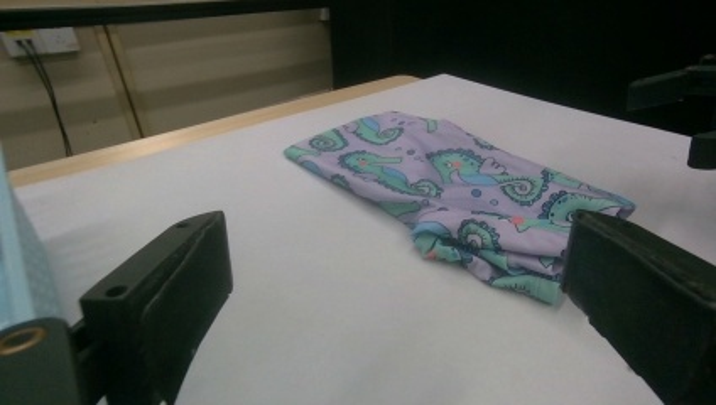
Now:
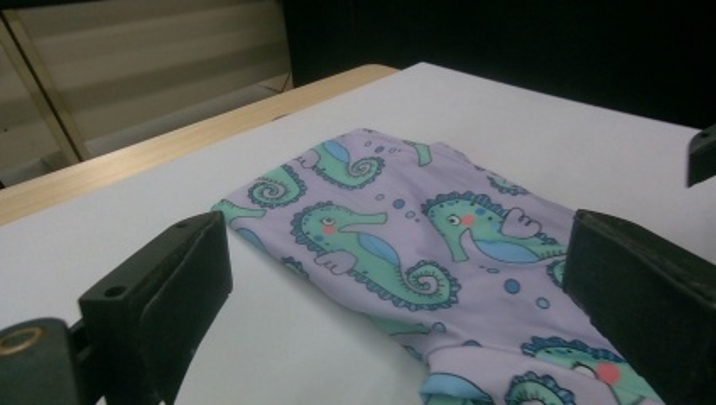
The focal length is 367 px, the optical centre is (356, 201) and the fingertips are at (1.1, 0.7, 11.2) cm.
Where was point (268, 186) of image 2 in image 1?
[322, 140]
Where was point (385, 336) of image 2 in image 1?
[394, 218]
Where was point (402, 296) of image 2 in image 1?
[406, 190]
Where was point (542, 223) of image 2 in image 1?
[507, 167]
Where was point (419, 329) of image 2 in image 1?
[414, 208]
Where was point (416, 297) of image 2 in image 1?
[414, 191]
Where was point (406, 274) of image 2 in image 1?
[410, 185]
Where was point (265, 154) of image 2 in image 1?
[319, 124]
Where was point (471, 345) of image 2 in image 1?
[443, 209]
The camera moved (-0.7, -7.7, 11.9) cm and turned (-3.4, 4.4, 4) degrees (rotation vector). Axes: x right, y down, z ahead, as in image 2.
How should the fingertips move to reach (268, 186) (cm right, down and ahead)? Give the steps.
Same point in image 1: (322, 140)
Lens distortion: small
Corrected for the turn = (322, 140) rotated by (3.4, -4.4, -4) degrees = (288, 120)
Disparity in y = 120 - 186 = -66 px
Pixels from centre = 120 - 201 = -81 px
Depth = (focal length * move down - pixels from centre * move ahead) / disparity = (367 * (-7.7) - (-81) * 11.9) / (-66) = (-2825.9 - (-963.9)) / (-66) = -1862 / (-66) = 28.2 cm
Right of the camera = (x - centre x) * depth / focal length = (268 - 356) * 28.2 / 367 = -6.8 cm
Down from the camera = (y - centre y) * depth / focal length = (186 - 201) * 28.2 / 367 = -1.2 cm
Offset = (right, down, depth) - fingertips = (-6.8, -1.2, 28.2) - (1.1, 0.7, 11.2) = (-7.9, -1.9, 17.0) cm
Would the fingertips close on that exact spot? no
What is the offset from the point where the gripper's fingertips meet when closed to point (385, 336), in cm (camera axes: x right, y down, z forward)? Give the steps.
Same point in image 1: (394, 218)
Lens distortion: small
Corrected for the turn = (394, 218) rotated by (3.4, -4.4, -4) degrees = (366, 194)
Disparity in y = 194 - 336 = -142 px
Pixels from centre = 194 - 201 = -7 px
Depth = (focal length * move down - pixels from centre * move ahead) / disparity = (367 * (-7.7) - (-7) * 11.9) / (-142) = (-2825.9 - (-83.3)) / (-142) = -2742.6 / (-142) = 19.3 cm
Right of the camera = (x - centre x) * depth / focal length = (385 - 356) * 19.3 / 367 = 1.5 cm
Down from the camera = (y - centre y) * depth / focal length = (336 - 201) * 19.3 / 367 = 7.1 cm
Offset = (right, down, depth) - fingertips = (1.5, 7.1, 19.3) - (1.1, 0.7, 11.2) = (0.4, 6.4, 8.1) cm
Would the fingertips close on that exact spot? no
